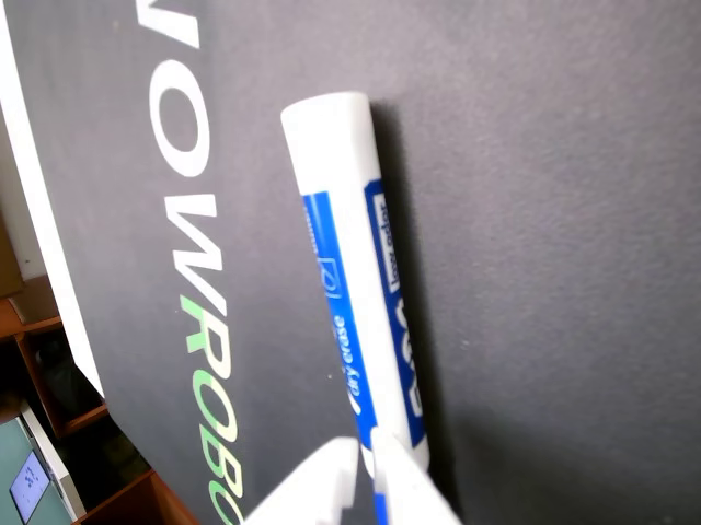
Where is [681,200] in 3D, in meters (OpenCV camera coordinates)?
(0.049, -0.010, 0.056)

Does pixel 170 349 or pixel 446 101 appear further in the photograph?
pixel 170 349

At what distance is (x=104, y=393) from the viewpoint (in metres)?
0.34

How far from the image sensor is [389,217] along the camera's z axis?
9.0cm

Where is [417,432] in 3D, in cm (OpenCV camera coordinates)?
(1.7, 4.1, 9.4)

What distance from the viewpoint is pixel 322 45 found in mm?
88

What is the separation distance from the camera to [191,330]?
0.602 ft

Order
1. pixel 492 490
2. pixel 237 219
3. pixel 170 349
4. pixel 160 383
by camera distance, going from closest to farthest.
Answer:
pixel 492 490 → pixel 237 219 → pixel 170 349 → pixel 160 383

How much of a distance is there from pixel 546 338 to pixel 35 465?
2254mm

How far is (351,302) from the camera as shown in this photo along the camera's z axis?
0.08 metres

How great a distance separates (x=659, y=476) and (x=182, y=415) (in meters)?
0.23

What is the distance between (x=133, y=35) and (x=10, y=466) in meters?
2.31

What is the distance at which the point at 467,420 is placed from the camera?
0.306 feet

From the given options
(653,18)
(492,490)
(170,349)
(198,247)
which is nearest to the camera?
(653,18)

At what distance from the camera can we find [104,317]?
27.0cm

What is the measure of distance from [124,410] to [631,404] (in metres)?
0.35

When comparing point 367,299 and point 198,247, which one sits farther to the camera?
point 198,247

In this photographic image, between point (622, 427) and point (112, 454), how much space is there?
2.58m

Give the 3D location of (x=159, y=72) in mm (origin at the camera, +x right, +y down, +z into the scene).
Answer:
(-67, -69, 134)

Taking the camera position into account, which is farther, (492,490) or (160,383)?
(160,383)

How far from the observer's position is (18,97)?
25.5 centimetres

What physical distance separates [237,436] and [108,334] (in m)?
0.15

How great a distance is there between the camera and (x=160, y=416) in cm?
25.6
